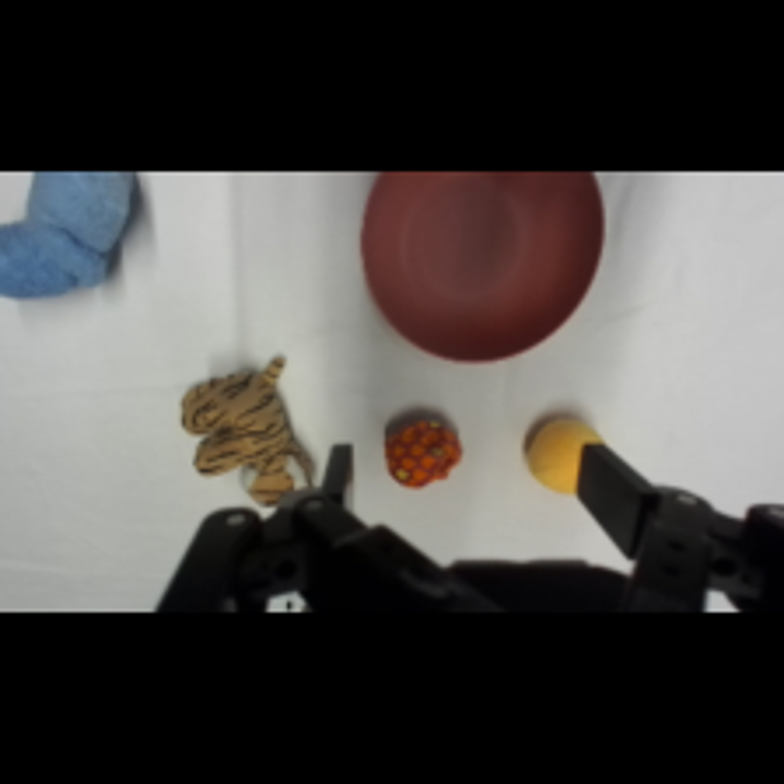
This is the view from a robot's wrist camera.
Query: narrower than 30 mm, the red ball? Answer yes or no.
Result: No
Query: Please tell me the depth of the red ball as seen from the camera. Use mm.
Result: Around 376 mm.
